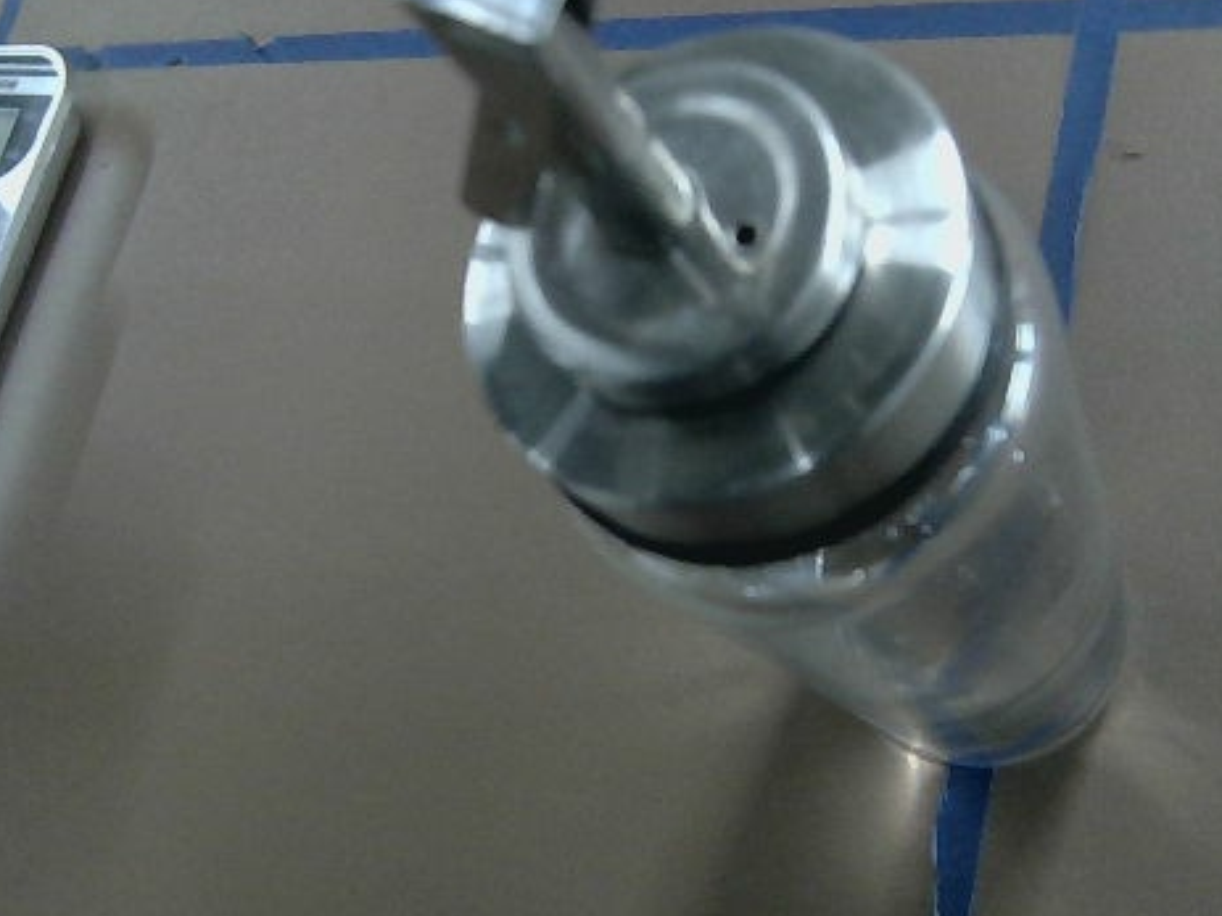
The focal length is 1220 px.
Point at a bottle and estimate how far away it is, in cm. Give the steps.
Pixel: (758, 326)
Endpoints: (515, 438), (946, 126)
Apparent size = √((946 - 515)² + (438 - 126)²) = 532 px
True size ≈ 5.0 cm
Distance from the camera = focal length · true size / apparent size = 1220 · 5.0 / 532 = 11.5 cm
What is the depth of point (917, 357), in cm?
10.8
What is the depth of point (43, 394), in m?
0.386
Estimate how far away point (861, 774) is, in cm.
25.7
